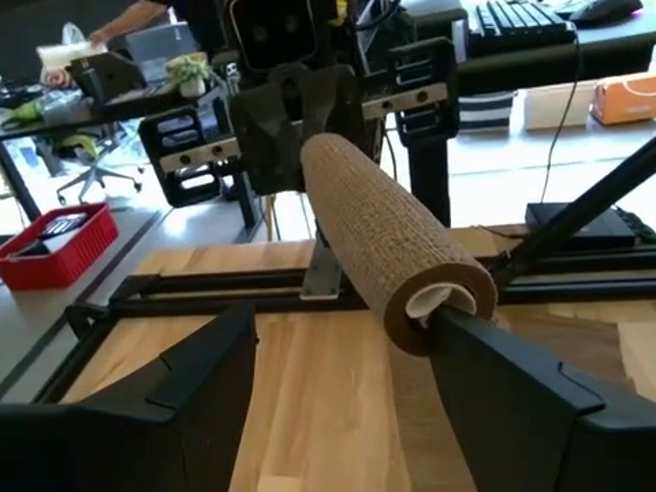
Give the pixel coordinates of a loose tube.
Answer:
(390,233)

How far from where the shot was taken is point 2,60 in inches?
114.82

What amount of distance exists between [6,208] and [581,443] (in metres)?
4.00

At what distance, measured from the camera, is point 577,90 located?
2690 millimetres

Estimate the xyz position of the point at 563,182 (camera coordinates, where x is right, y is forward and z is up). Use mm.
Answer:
(1106, 2177, 299)

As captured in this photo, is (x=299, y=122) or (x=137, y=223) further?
(x=137, y=223)

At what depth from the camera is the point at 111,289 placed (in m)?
2.04

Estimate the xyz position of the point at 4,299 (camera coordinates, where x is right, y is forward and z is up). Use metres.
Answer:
(-1.649, 2.107, -0.275)

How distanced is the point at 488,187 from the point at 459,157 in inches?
16.19

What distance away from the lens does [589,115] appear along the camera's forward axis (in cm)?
275.5

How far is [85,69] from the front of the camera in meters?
1.72

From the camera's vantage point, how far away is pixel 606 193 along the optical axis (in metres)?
0.46

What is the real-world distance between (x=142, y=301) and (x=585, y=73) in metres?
0.75

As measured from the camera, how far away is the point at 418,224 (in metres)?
0.12

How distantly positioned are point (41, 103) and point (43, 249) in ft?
2.37

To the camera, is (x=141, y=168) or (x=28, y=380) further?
(x=141, y=168)

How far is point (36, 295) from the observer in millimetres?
2102

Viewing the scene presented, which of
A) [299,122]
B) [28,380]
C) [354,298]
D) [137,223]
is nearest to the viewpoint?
[299,122]
